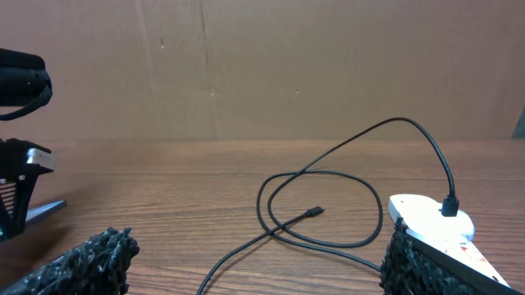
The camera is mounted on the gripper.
Question: Please estimate how far the black plug at pixel (451, 201) lies ahead of the gripper tips along its pointing axis.
A: 28.0 centimetres B: 16.0 centimetres C: 9.1 centimetres
Answer: B

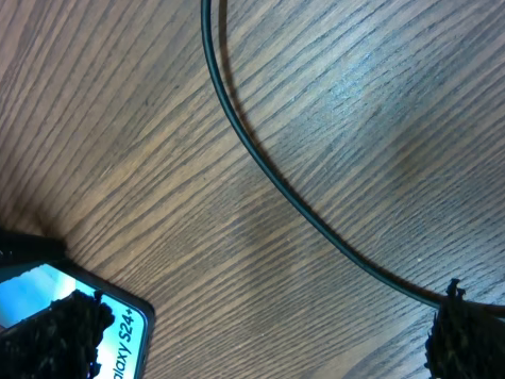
Question: Please estimate how far the phone lies ahead of the gripper tips along its pointing axis.
A: 11.8 centimetres B: 6.0 centimetres
Answer: A

